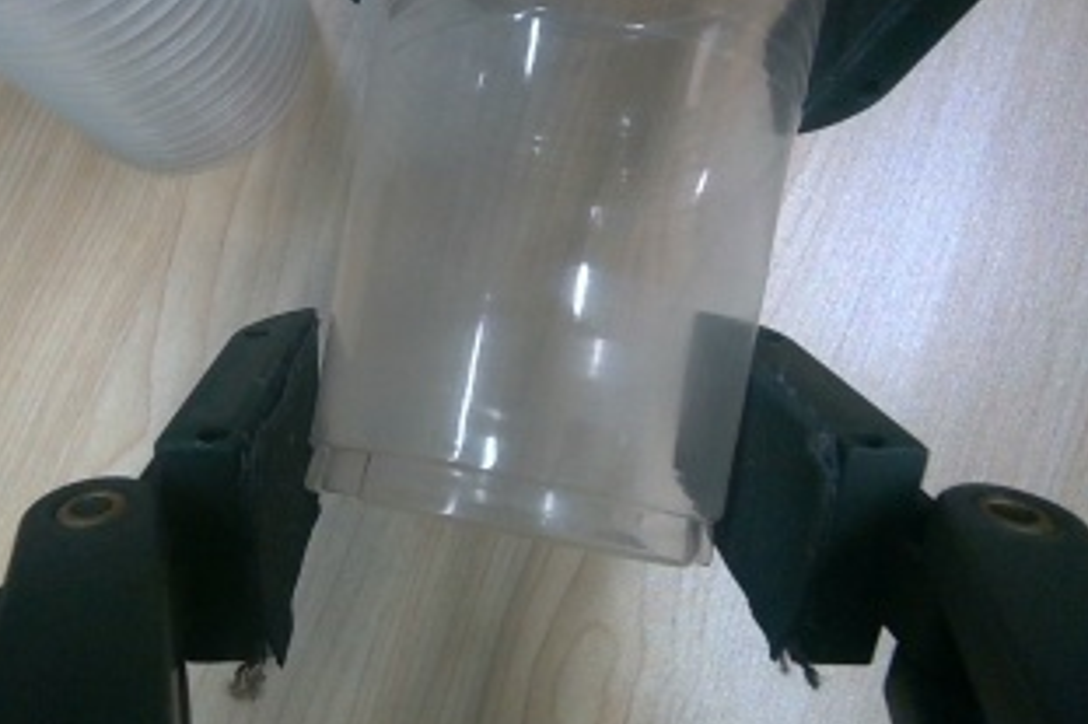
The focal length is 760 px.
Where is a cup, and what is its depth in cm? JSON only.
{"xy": [585, 92], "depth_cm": 7.5}
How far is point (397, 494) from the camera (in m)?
0.08
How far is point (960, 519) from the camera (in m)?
0.07
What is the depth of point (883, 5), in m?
0.09
